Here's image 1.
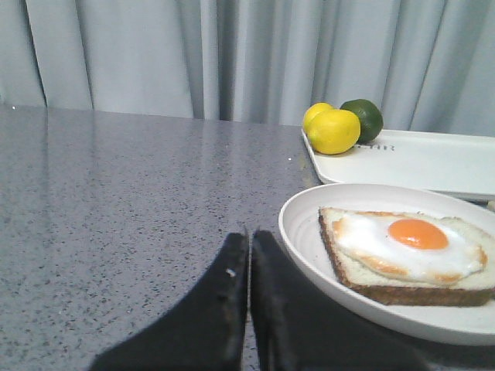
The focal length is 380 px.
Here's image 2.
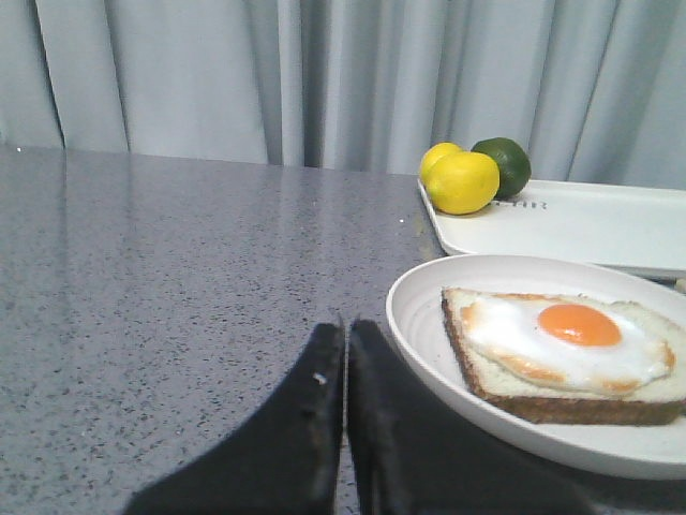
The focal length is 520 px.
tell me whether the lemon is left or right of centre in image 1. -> right
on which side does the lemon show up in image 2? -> right
